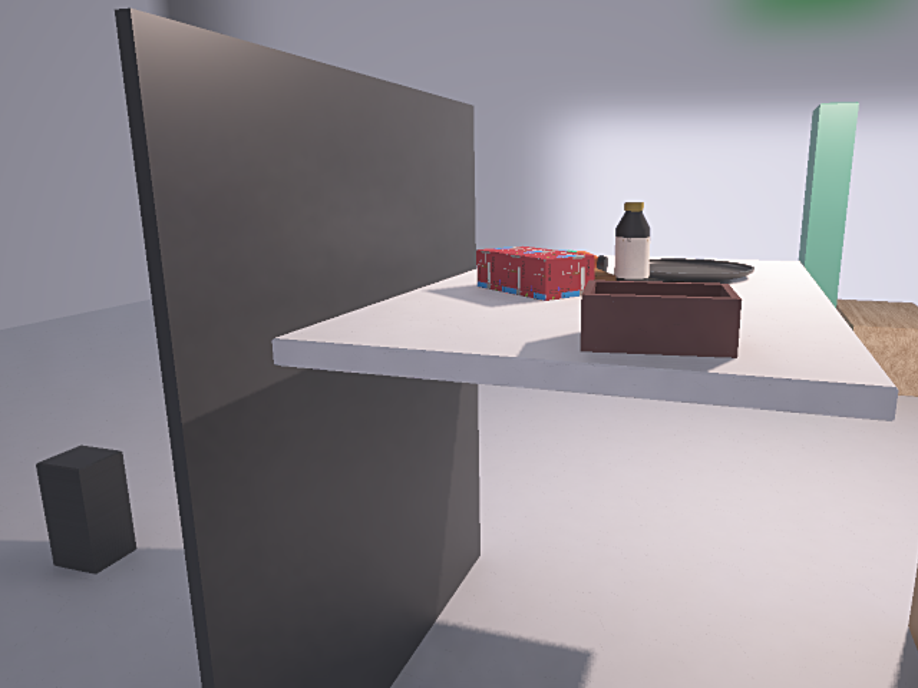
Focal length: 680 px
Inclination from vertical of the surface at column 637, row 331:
0 deg
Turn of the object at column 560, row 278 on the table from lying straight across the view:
57 deg
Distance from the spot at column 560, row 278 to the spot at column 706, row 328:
13.5in
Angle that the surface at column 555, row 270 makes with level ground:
90 deg
